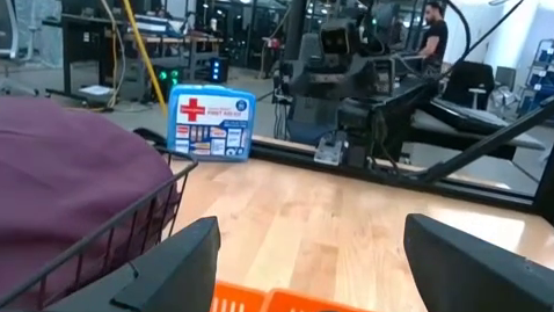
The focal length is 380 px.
(1) How far off are the gripper fingertips from the cloth at (41, 171), in mm? A rough figure will do.
Solution: around 255 millimeters
